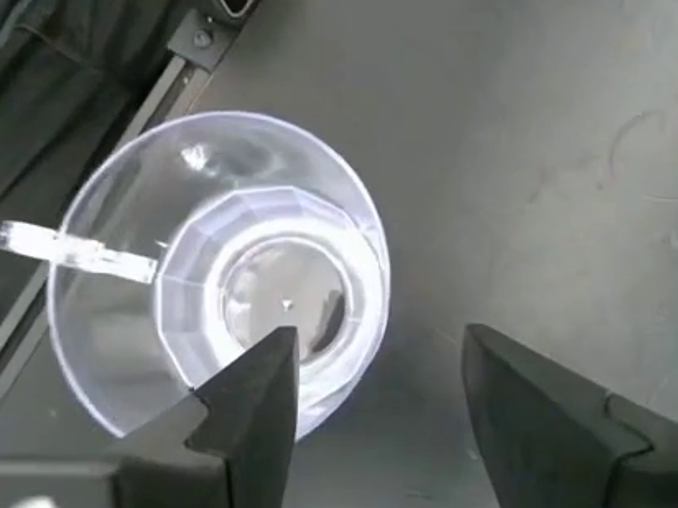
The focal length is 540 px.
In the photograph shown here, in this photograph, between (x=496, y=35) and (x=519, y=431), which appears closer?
(x=519, y=431)

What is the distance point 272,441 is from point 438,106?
6.03 inches

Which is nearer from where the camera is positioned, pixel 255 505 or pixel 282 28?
pixel 255 505

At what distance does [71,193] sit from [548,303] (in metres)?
0.46

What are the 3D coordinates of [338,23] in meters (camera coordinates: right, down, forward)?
(0.000, -0.091, 0.211)

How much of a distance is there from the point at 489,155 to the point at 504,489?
0.432 ft

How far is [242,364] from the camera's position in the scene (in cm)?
8.5

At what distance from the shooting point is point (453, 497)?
172mm

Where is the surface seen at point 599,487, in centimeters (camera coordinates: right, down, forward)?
(3.0, 2.7, 6.2)

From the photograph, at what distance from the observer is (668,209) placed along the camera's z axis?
0.18m

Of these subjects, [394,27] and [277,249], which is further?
[394,27]

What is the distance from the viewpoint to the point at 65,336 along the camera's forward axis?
0.12 meters

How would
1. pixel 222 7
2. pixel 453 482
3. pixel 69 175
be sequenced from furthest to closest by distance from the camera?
pixel 69 175, pixel 222 7, pixel 453 482

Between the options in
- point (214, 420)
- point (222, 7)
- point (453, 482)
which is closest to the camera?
point (214, 420)

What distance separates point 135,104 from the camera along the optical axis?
0.55 meters

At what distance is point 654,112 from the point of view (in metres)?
0.19

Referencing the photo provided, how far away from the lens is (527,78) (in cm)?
19.6

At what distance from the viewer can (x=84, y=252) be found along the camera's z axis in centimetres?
12.8

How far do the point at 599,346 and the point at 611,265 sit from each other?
27 mm

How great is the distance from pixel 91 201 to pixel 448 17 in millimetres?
151

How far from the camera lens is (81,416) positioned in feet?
0.63

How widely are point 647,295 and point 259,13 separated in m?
0.18

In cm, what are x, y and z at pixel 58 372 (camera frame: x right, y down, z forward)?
(-10.6, 4.5, 19.8)
